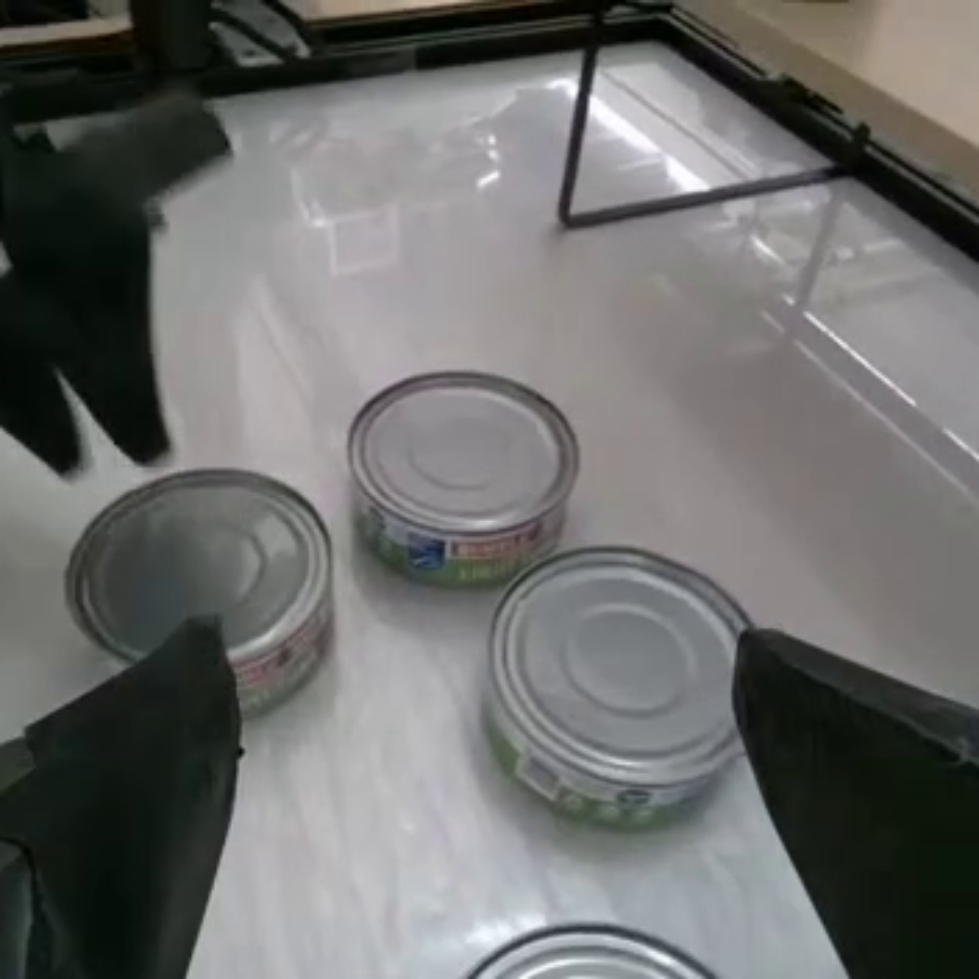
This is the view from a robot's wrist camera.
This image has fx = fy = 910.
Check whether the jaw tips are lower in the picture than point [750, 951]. No.
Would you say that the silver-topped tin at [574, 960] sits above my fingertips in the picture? No.
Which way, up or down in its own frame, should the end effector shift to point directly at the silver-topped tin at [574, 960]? You'd move down.
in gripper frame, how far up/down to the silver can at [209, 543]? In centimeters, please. You'd move 6.4 centimeters down.
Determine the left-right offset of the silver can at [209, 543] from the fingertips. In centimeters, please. 8.1 centimeters left, approximately.
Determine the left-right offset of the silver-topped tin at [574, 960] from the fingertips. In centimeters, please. 3.2 centimeters right, approximately.
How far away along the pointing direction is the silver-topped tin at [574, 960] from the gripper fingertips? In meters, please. Roughly 0.090 meters ahead of the tips.
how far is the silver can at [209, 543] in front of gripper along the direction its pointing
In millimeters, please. About 187 millimeters along the axis.
